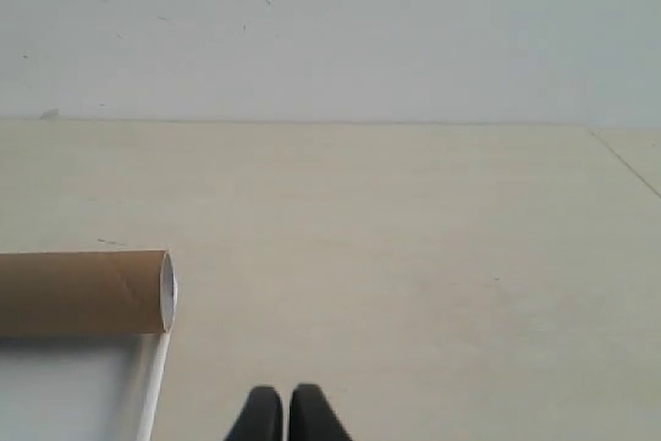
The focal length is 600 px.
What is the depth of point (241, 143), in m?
0.623
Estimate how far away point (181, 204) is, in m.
0.520
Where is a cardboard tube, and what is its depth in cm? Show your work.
Location: (42, 293)
Edge pixels: (37, 253), (39, 335)
Apparent span = √((39 - 37)² + (335 - 253)²) = 82 px
Real span ≈ 4.9 cm
Distance = focal length · real span / apparent span = 600 · 4.9 / 82 = 35.9 cm
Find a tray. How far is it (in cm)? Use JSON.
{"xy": [26, 433], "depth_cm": 32.4}
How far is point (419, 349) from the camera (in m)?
0.383
